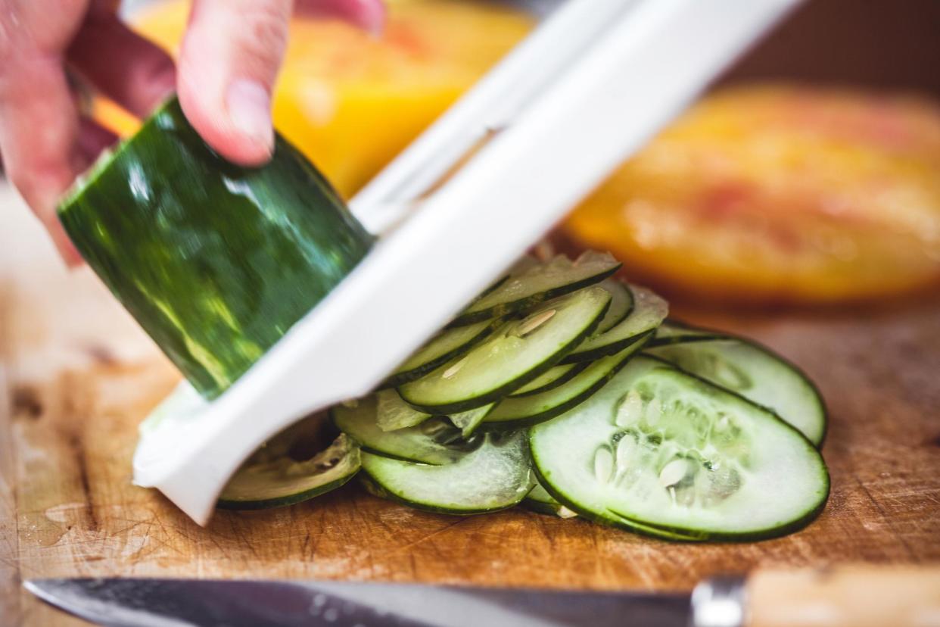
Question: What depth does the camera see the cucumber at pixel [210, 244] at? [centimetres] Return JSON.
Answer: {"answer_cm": 23.5}

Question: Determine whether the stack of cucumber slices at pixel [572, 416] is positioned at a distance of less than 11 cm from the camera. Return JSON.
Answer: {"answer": false}

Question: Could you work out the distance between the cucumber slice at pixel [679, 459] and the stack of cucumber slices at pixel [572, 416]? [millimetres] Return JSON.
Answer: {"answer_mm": 22}

